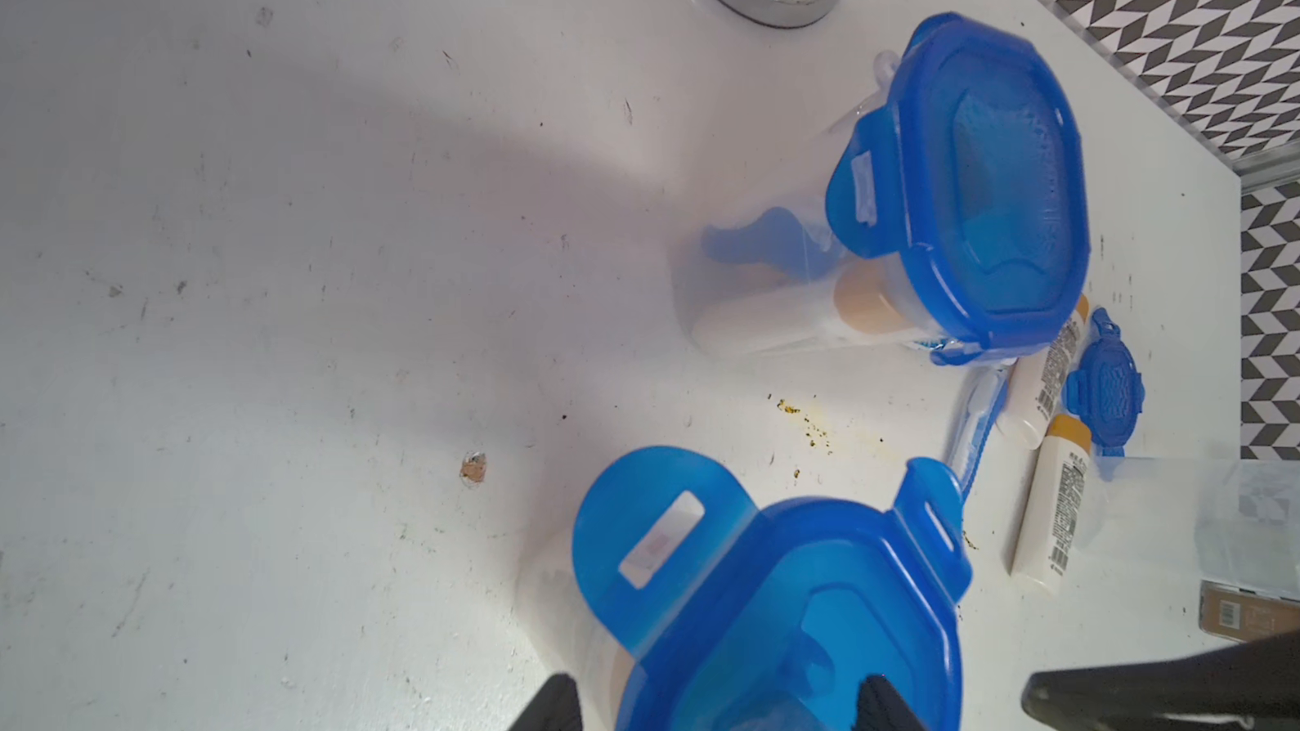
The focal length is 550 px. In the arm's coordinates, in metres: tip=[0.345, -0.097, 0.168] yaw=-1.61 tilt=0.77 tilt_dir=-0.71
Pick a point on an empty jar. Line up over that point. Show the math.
Empty jar: pixel (1275, 533)
Going straight down, the gripper lands at: (505, 550)
Gap right in the image ≈ 0.405 m
Gap up in the image ≈ -0.008 m (measured parallel to the ground, though from here the point appears above the landing spot)
Image right, in the arm's axes = (cos(yaw), sin(yaw)) = (cos(-1.61), sin(-1.61)) = (-0.039, -0.999)
Image up, in the arm's axes = (-sin(yaw), cos(yaw)) = (0.999, -0.039)
Move = gap right × image right + gap up × image up = 0.405 × (-0.039, -0.999) + (-0.008) × (0.999, -0.039) = (-0.024, -0.404) m
New position = tip + move = (0.345, -0.097) + (-0.024, -0.404) = (0.321, -0.501) m
Distance to move = √((-0.024)² + (-0.404)²) = 0.405 m
Already lined up (within 0.02 m)? 0.405 ≥ 0.02, so no
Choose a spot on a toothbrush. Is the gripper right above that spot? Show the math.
Toothbrush: pixel (978, 419)
Going straight down, the gripper lands at: (505, 550)
Gap right in the image ≈ 0.296 m
Gap up in the image ≈ 0.056 m
Image right, in the arm's axes = (cos(yaw), sin(yaw)) = (cos(-1.61), sin(-1.61)) = (-0.039, -0.999)
Image up, in the arm's axes = (-sin(yaw), cos(yaw)) = (0.999, -0.039)
Move = gap right × image right + gap up × image up = 0.296 × (-0.039, -0.999) + 0.056 × (0.999, -0.039) = (0.044, -0.298) m
New position = tip + move = (0.345, -0.097) + (0.044, -0.298) = (0.389, -0.395) m
Distance to move = √(0.044² + (-0.298)²) = 0.301 m
Lined up (within 0.02 m)? 0.301 ≥ 0.02, so no
